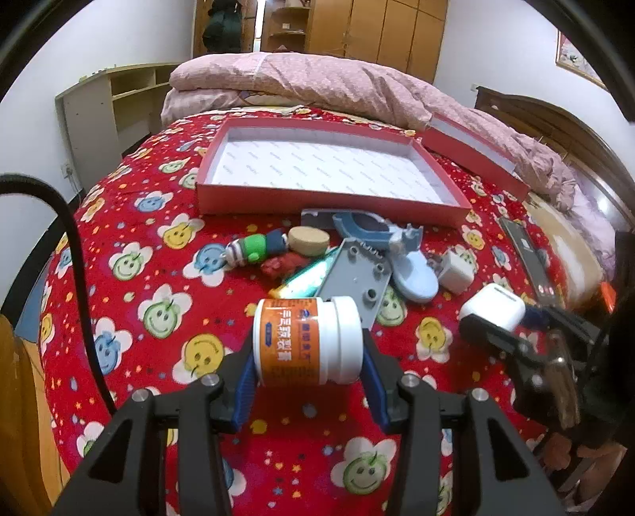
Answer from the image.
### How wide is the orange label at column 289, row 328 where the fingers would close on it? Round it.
1 inch

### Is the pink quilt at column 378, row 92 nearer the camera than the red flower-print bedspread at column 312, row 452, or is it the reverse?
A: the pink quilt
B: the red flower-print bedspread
B

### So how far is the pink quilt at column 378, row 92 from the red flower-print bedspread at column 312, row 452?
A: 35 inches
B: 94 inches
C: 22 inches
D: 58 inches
A

